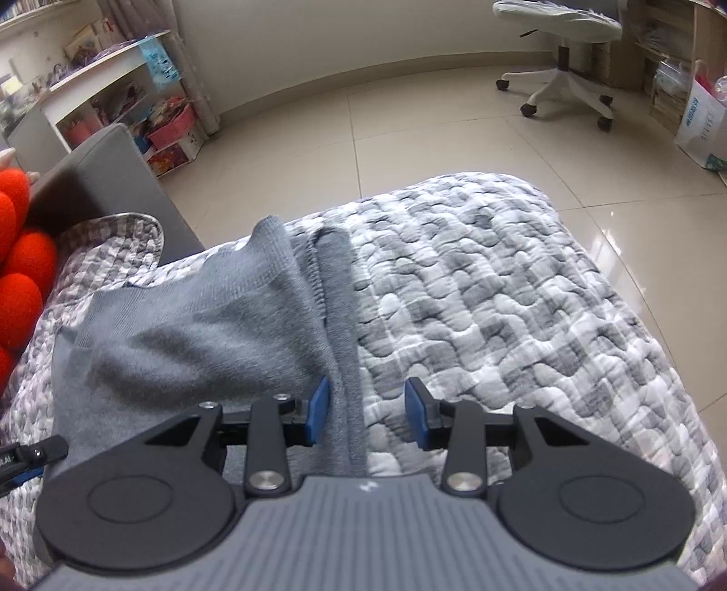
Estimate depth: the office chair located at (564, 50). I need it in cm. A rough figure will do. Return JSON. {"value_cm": 93}
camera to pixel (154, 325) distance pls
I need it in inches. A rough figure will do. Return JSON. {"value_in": 8}
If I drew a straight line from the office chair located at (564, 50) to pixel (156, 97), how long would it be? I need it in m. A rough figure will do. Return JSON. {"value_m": 1.97}
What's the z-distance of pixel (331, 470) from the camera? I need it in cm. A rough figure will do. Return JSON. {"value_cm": 14}
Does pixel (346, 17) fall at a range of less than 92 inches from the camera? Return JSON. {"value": true}
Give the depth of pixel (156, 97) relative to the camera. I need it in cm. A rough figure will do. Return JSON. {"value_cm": 129}
